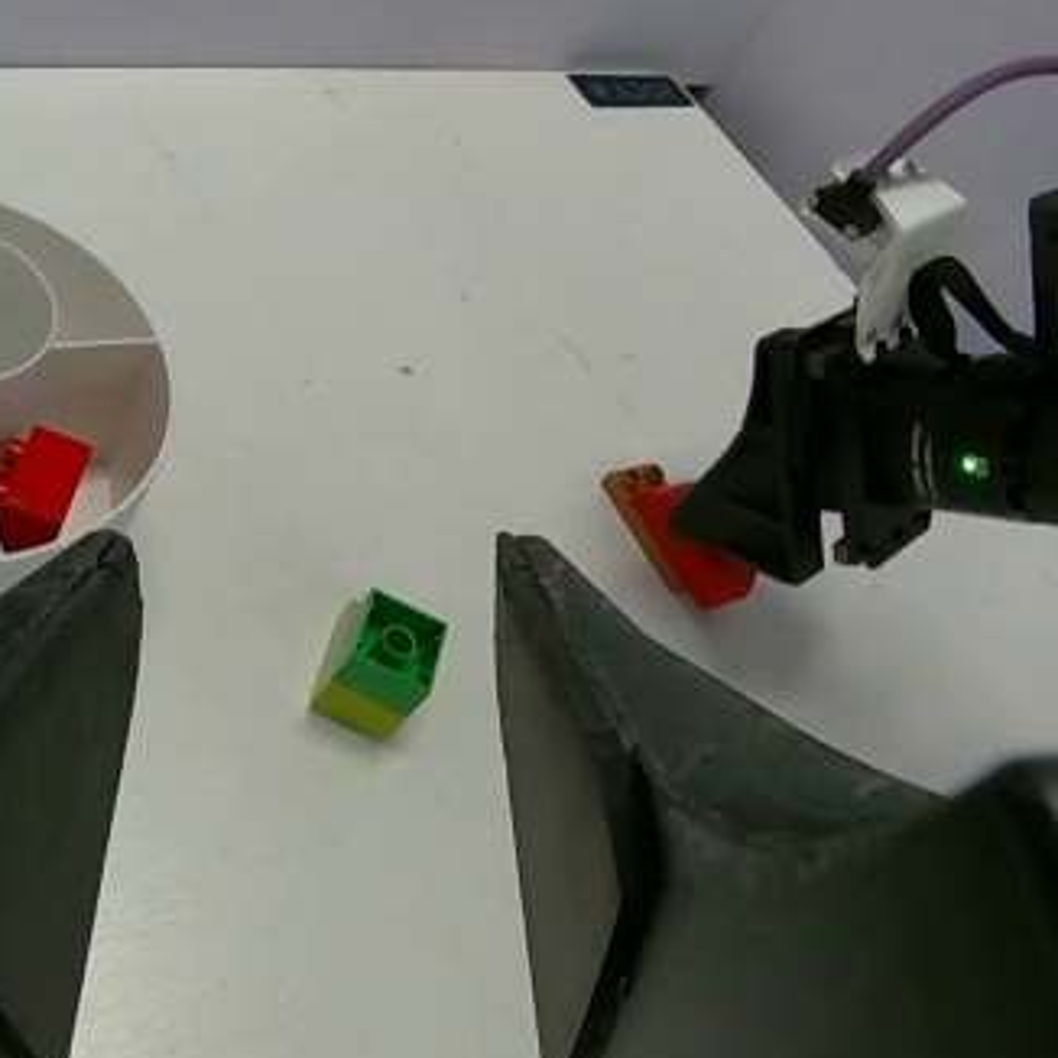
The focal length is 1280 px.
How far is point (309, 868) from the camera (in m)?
0.433
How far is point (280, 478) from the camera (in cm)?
53.6
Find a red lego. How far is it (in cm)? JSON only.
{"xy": [40, 468], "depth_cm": 37.8}
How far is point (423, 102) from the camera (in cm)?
76.7
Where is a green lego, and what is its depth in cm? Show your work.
Pixel: (378, 666)
Opposite edges: (353, 728), (406, 606)
Size in pixels = sqrt((406 - 353)**2 + (728 - 606)**2) = 133 px
Physical size ~ 4.8 cm
Distance = focal length * physical size / size in pixels = 1280 * 4.8 / 133 = 46.2 cm
